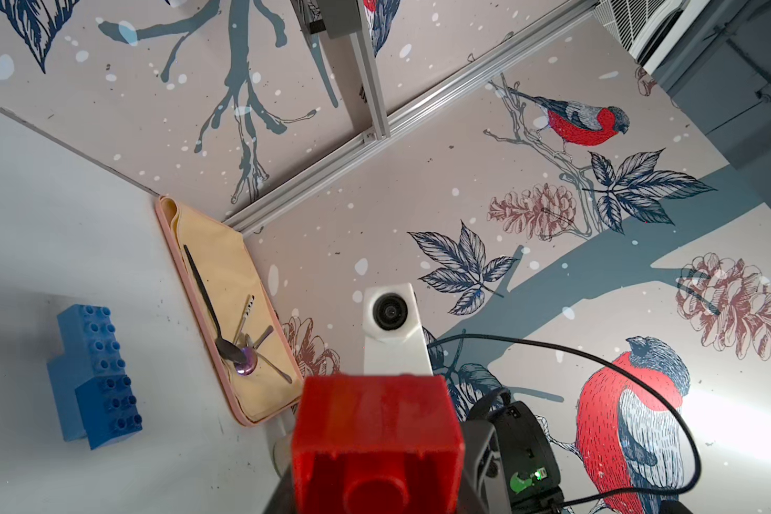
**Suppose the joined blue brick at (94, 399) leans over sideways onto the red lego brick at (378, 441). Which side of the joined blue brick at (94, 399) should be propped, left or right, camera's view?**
right

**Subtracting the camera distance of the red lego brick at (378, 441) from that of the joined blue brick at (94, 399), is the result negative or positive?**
positive

